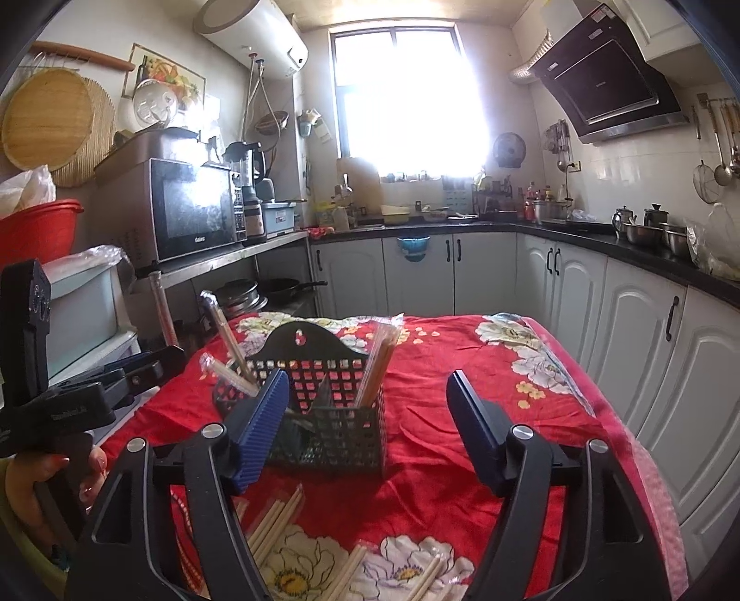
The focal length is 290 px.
**Where along the depth axis is the microwave at (x=190, y=208), counting from the camera?**
0.64 m.

**Give me the range from the camera to point (x=559, y=258).**
1.09 m.

**what is distance of point (x=374, y=540) to the camera**
0.20 m.

**is point (x=330, y=95) more distant from the lens than point (x=255, y=110)
Write 1 for yes and 0 for no.**
1

